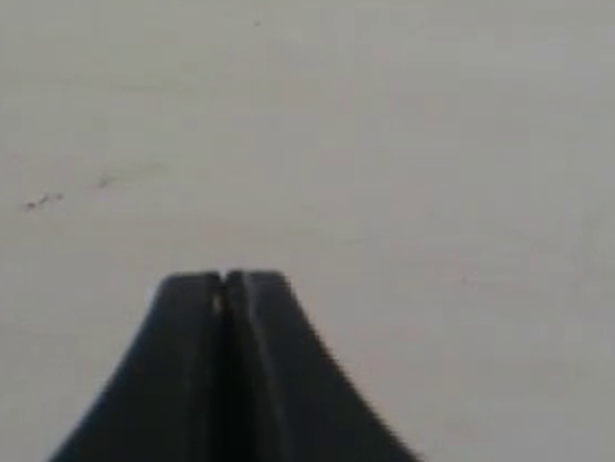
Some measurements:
Question: From where this photo was taken, how far away is pixel (244, 259)?
[A] 707 mm [B] 372 mm
Answer: B

Question: Give me the range from the camera to pixel (1, 307).
[A] 650 mm [B] 337 mm [C] 175 mm
Answer: B

Question: What is the distance between pixel (1, 307) and pixel (49, 95), measured point to point?
[A] 109 mm [B] 513 mm [C] 183 mm [D] 306 mm
Answer: A

